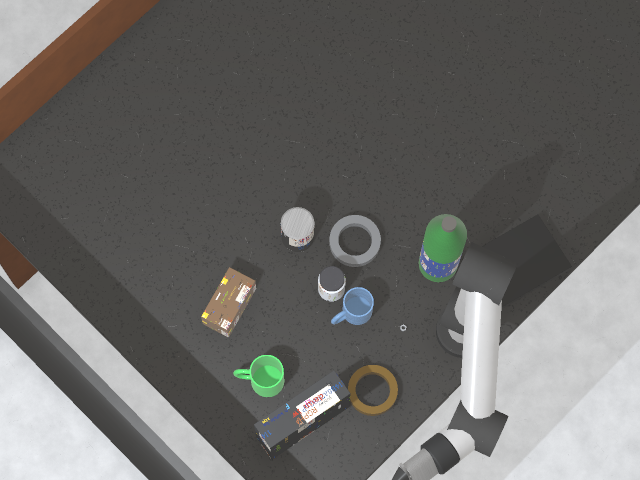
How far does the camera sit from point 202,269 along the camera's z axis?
12.337 ft

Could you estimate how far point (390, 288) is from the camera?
3.751 meters

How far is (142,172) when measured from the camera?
12.544ft

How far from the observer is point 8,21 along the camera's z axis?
491.8cm

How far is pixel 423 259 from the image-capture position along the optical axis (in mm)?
3667

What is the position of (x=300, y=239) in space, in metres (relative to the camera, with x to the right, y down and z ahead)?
(-0.043, -0.001, 3.673)

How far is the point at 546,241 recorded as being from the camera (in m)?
3.757

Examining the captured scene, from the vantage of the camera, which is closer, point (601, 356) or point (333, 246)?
point (333, 246)

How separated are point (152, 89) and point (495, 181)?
817 mm

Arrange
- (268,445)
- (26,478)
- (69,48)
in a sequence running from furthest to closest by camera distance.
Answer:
(26,478) > (69,48) > (268,445)

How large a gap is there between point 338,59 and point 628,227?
1.249 metres

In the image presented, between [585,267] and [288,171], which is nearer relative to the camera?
[288,171]

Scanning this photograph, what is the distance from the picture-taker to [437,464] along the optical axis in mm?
3297

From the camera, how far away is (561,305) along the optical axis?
4.689 meters

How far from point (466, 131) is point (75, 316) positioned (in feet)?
4.537

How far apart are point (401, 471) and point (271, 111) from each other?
3.231 feet

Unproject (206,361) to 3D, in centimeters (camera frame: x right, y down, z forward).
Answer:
(-25.0, 26.8, 370.2)
